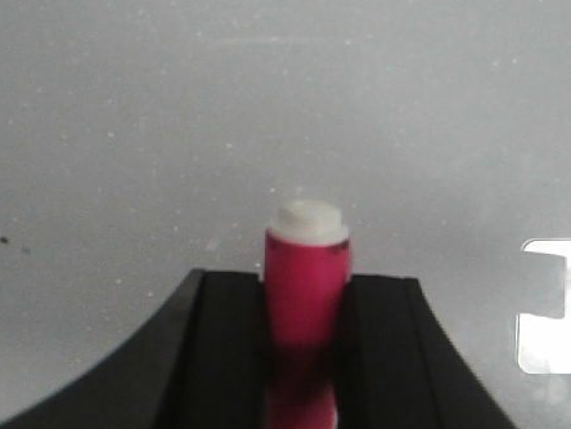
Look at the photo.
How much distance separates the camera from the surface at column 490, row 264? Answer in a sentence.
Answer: Along the camera's viewing axis, the surface at column 490, row 264 is 5 in out.
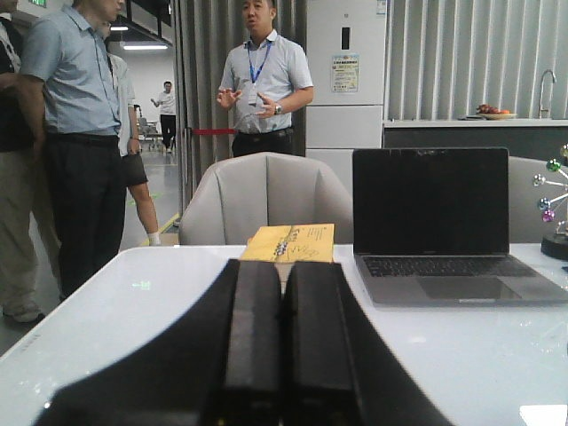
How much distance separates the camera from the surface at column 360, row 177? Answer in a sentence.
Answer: Along the camera's viewing axis, the surface at column 360, row 177 is 33 in out.
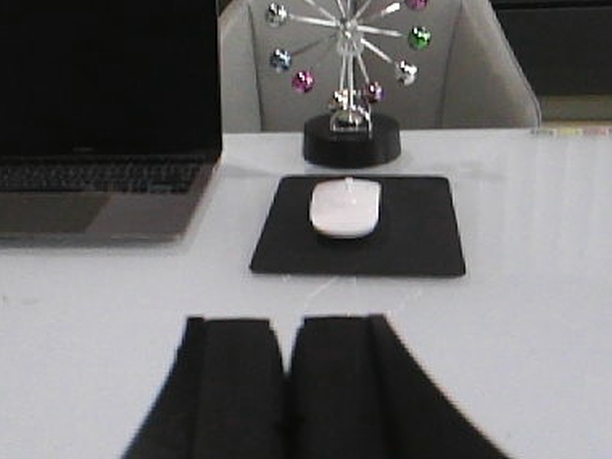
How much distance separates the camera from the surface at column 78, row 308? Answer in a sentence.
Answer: Along the camera's viewing axis, the surface at column 78, row 308 is 22 in out.
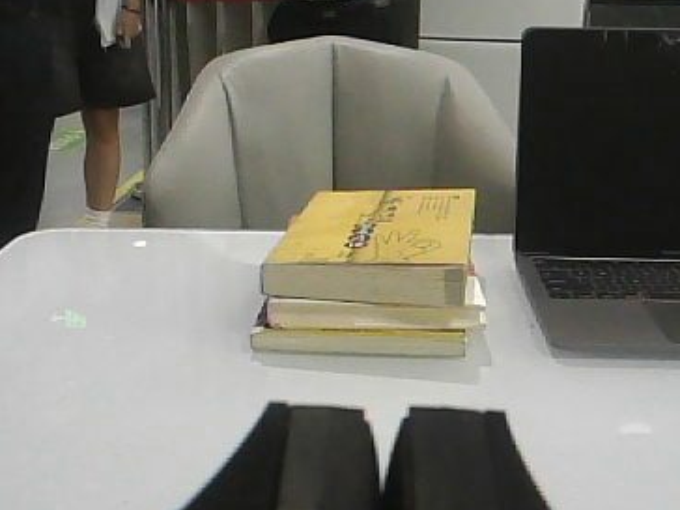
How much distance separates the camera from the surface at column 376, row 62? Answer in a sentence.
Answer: Along the camera's viewing axis, the surface at column 376, row 62 is 46 in out.
